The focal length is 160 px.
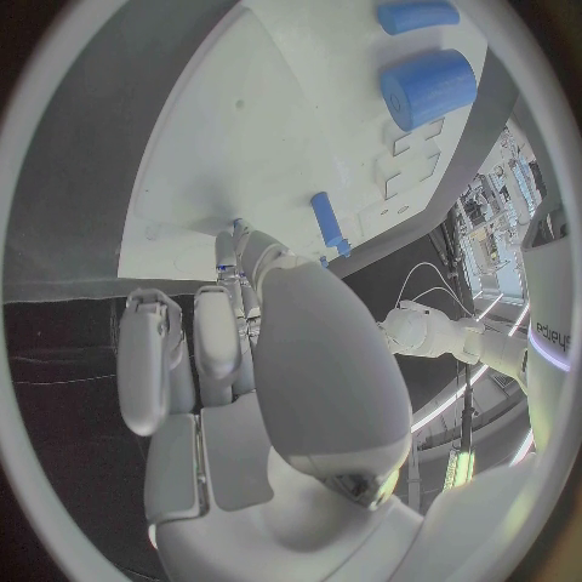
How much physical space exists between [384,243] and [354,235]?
22.6cm

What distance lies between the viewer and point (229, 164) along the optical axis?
0.292ft

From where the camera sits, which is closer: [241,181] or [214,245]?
[241,181]

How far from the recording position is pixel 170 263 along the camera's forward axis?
169 mm

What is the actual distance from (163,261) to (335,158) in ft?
0.64

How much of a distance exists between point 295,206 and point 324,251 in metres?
0.17

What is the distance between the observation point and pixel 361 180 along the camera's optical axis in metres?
0.15

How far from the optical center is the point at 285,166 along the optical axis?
0.353 feet

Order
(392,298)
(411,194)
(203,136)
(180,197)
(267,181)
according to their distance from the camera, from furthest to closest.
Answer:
(392,298)
(411,194)
(267,181)
(180,197)
(203,136)

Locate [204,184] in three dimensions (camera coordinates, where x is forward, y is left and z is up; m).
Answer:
(0.095, 0.054, 0.057)

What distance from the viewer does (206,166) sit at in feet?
0.27

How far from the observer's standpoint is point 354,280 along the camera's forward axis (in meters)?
0.71

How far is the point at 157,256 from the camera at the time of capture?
0.15 metres

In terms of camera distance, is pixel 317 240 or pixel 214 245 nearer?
pixel 214 245

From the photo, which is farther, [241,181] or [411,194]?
[411,194]

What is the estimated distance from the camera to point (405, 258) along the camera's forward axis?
2.015ft

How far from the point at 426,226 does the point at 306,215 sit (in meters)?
0.53

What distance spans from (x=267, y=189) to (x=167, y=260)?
13.1 cm

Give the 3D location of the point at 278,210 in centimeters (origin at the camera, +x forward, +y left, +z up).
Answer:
(15.3, 0.6, 6.3)

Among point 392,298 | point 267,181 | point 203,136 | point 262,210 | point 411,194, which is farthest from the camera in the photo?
point 392,298

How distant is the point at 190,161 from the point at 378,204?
0.735 ft

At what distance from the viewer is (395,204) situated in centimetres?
20.5

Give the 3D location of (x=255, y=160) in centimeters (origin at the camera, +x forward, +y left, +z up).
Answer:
(9.4, 1.9, 6.8)
